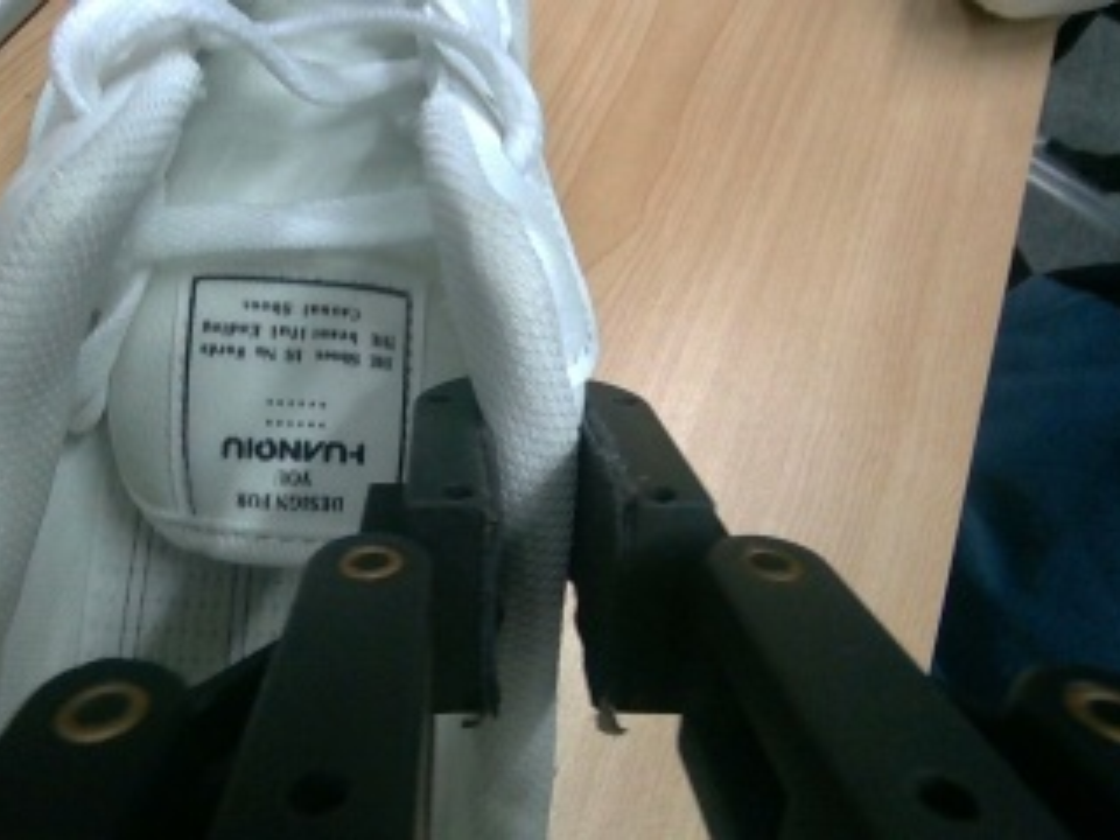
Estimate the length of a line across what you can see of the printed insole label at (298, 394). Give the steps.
Physical span: about 4.0 cm
Edge pixels: (291, 533), (305, 281)
Span in the image = sqrt((305 - 291)^2 + (533 - 281)^2) = 252 px
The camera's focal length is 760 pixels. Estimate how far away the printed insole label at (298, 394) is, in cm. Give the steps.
Distance from the camera = focal length * physical span / span in the image = 760 * 4.0 / 252 = 12.1 cm
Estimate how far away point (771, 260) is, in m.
0.221
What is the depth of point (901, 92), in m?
0.255
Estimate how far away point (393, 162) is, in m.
0.122
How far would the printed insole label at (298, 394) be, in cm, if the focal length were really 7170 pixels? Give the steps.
Distance from the camera = focal length * physical span / span in the image = 7170 * 4.0 / 252 = 113.8 cm
